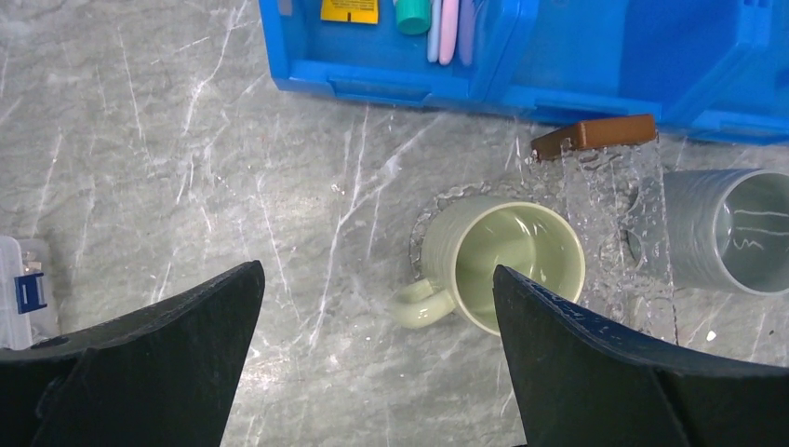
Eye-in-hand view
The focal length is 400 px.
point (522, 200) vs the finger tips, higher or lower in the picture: Higher.
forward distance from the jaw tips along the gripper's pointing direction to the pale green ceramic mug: 0.13 m.
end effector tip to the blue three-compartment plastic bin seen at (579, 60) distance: 0.31 m.
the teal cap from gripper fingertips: 0.24 m.
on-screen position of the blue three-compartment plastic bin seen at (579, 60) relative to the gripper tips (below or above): Above.
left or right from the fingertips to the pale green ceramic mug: Right.
